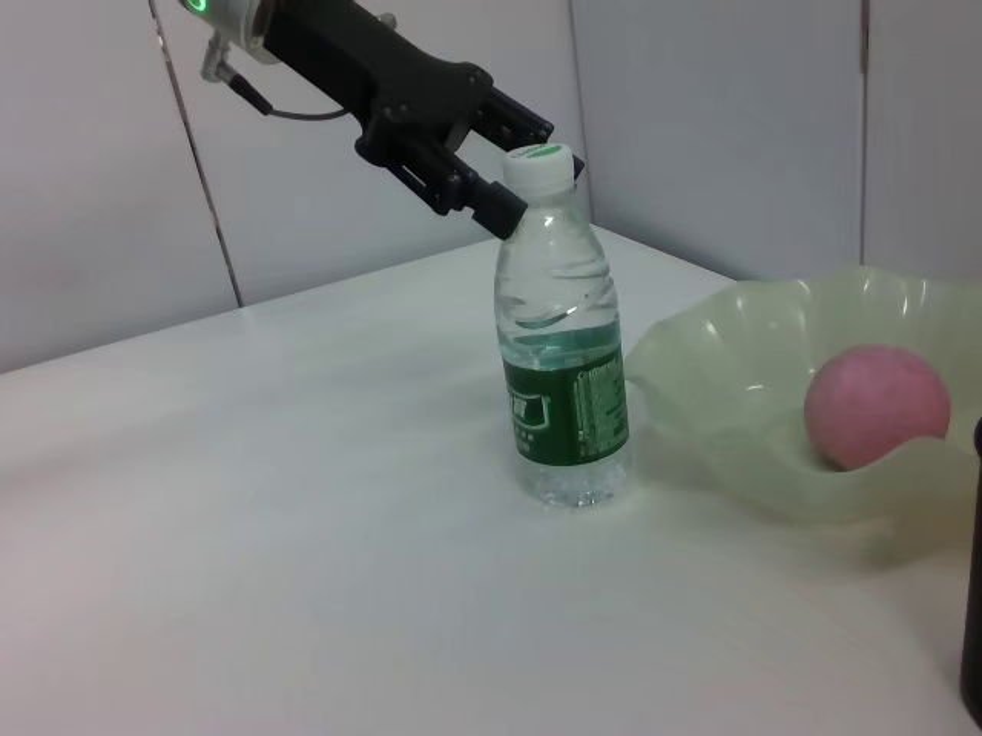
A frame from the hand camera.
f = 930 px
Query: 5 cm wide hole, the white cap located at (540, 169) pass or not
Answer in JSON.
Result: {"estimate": true}
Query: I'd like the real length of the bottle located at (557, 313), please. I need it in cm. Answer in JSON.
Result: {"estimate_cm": 18.4}
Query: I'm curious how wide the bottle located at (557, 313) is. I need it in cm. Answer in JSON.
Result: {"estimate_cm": 5.8}
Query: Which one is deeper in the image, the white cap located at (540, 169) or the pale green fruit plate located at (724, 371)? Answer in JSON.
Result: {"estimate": "pale green fruit plate"}
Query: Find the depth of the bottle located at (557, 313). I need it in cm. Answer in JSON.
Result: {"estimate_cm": 43.1}
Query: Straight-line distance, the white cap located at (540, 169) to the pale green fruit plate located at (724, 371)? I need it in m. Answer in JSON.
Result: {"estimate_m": 0.194}
